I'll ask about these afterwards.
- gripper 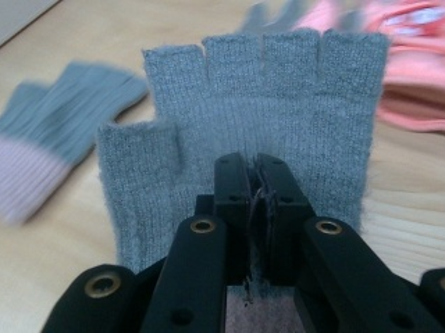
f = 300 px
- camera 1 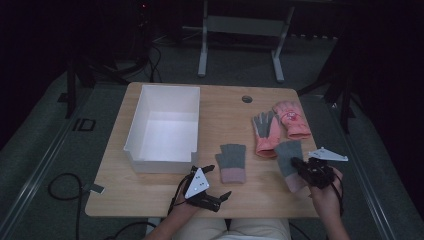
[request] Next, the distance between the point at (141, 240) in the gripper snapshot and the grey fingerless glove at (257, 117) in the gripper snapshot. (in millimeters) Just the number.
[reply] 61
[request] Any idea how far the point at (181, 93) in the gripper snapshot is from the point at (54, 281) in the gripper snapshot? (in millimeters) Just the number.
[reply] 151
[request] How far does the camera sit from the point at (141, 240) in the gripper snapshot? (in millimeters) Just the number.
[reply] 100
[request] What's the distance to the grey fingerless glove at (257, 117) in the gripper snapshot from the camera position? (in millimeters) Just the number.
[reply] 114
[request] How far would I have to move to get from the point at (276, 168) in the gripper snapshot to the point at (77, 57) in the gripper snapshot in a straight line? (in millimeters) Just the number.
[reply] 287
